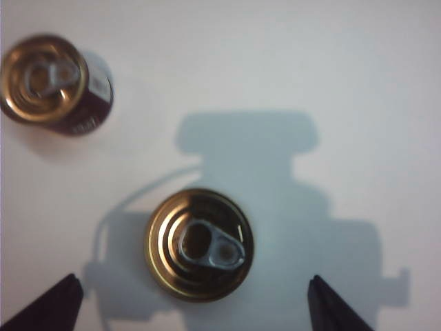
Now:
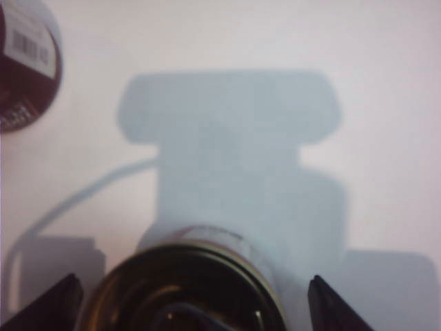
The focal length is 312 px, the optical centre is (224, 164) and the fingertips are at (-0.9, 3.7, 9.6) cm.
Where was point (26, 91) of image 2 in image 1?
[96, 109]
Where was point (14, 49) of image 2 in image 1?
[93, 87]
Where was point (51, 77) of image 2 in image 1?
[108, 102]
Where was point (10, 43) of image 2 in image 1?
[91, 84]
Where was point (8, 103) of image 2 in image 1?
[85, 116]
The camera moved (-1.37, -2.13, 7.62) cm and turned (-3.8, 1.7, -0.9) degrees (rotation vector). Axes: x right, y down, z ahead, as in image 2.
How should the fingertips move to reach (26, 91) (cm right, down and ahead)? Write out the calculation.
Same point in image 1: (96, 109)
Lens distortion: small
With the camera's turn undone = (96, 109) rotated by (3.8, -1.7, 0.9) degrees = (84, 84)
Shift in x = 84 - 26 = 58 px
Pixels from centre = 84 - 224 = -140 px
Depth = (focal length × move right - pixels from centre × move ahead) / shift = (312 × (-1.37) - (-140) × 7.62) / 58 = (-427.44 - (-1066.8)) / 58 = 639.36 / 58 = 11.0 cm
Right of the camera = (x - centre x) × depth / focal length = (26 - 224) × 11.0 / 312 = -7.0 cm
Down from the camera = (y - centre y) × depth / focal length = (91 - 164) × 11.0 / 312 = -2.6 cm
From the fingertips = (right, down, depth) - fingertips = (-7.0, -2.6, 11.0) - (-0.9, 3.7, 9.6) = (-6.1, -6.3, 1.4) cm
Would the fingertips close on that exact spot? no
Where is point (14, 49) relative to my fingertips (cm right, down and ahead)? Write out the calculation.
Same point in image 1: (93, 87)
Lens distortion: small
With the camera's turn undone = (93, 87) rotated by (3.8, -1.7, 0.9) degrees = (81, 61)
Shift in x = 81 - 14 = 67 px
Pixels from centre = 81 - 224 = -143 px
Depth = (focal length × move right - pixels from centre × move ahead) / shift = (312 × (-1.37) - (-143) × 7.62) / 67 = (-427.44 - (-1089.66)) / 67 = 662.22 / 67 = 9.9 cm
Right of the camera = (x - centre x) × depth / focal length = (14 - 224) × 9.9 / 312 = -6.7 cm
Down from the camera = (y - centre y) × depth / focal length = (49 - 164) × 9.9 / 312 = -3.6 cm
From the fingertips = (right, down, depth) - fingertips = (-6.7, -3.6, 9.9) - (-0.9, 3.7, 9.6) = (-5.8, -7.3, 0.3) cm
Would the fingertips close on that exact spot? no
